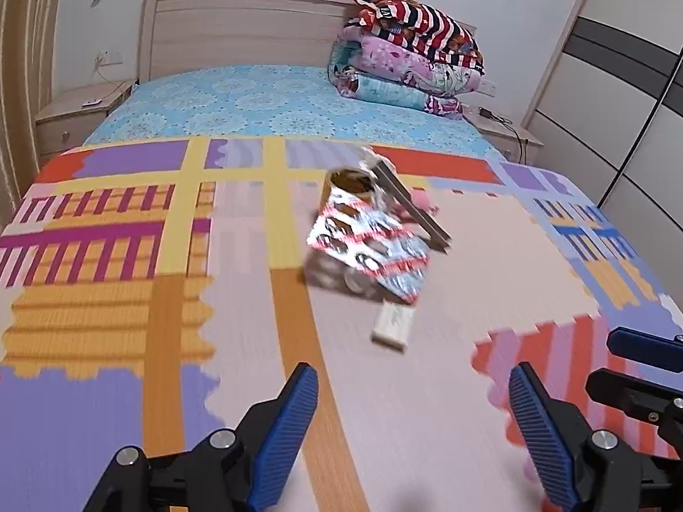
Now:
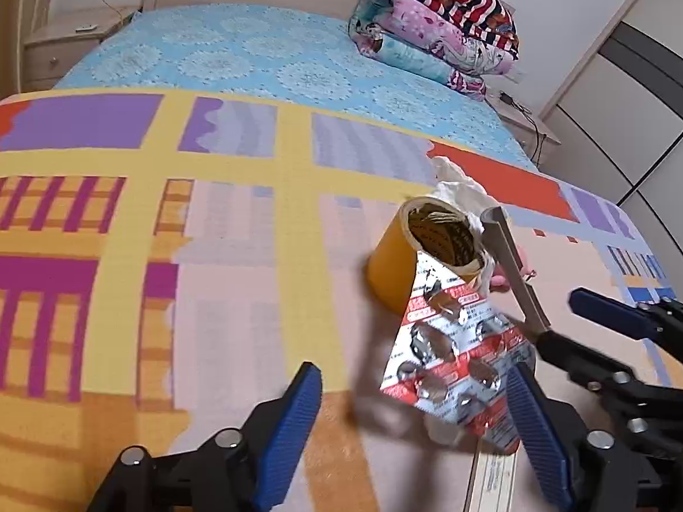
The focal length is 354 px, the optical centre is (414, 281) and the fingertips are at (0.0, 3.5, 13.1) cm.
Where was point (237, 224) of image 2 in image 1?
[241, 198]
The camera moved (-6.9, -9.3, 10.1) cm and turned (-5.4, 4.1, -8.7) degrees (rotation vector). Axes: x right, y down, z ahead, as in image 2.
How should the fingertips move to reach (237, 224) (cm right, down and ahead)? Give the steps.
In image 1: (241, 198)
Lens distortion: too large to triangulate
Estimated depth ≈ 15.7 cm
Right of the camera ≈ -8.7 cm
Down from the camera ≈ -2.8 cm
From the fingertips = (right, down, depth) − fingertips = (-8.7, -2.8, 15.7) − (0.0, 3.5, 13.1) = (-8.7, -6.3, 2.6) cm
Would the fingertips close on that exact spot? no
